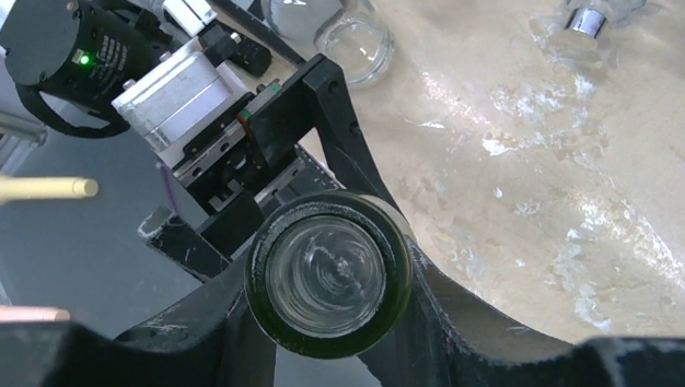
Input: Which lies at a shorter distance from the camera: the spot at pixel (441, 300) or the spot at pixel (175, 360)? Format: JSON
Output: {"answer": "spot at pixel (175, 360)"}
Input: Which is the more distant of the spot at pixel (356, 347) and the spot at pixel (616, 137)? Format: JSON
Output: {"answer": "spot at pixel (616, 137)"}
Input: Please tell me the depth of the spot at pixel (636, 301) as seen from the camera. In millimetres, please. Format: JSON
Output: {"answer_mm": 411}
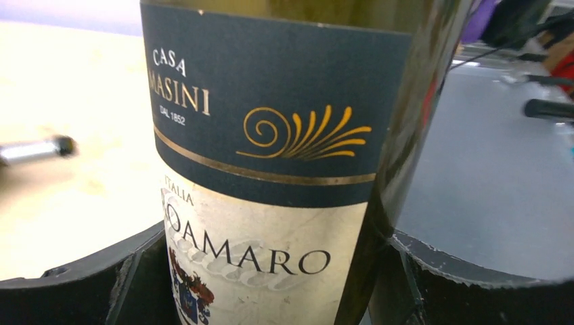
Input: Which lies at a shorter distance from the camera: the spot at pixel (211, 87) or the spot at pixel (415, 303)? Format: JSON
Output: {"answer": "spot at pixel (211, 87)"}
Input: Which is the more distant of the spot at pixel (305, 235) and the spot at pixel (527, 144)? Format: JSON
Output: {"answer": "spot at pixel (527, 144)"}
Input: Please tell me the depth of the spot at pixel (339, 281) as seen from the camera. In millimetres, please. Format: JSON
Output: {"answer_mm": 72}
